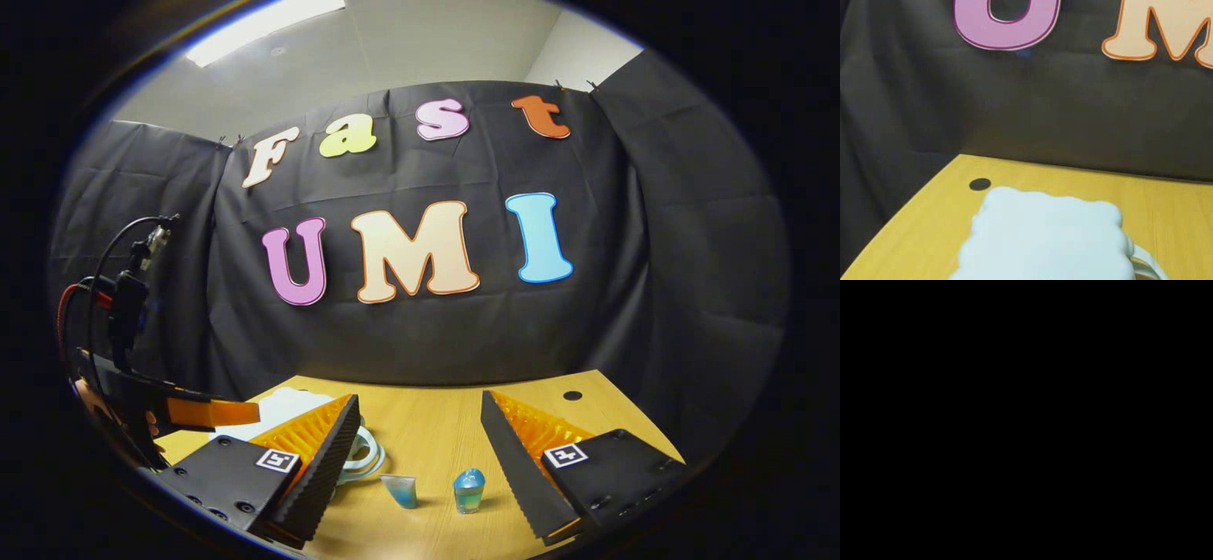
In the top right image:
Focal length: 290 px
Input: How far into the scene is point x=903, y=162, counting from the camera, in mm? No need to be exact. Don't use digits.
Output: Eight hundred seventy-three millimetres
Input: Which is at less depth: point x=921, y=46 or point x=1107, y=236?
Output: Point x=1107, y=236
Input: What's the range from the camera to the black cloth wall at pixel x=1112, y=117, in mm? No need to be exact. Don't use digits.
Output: Six hundred twenty-seven millimetres
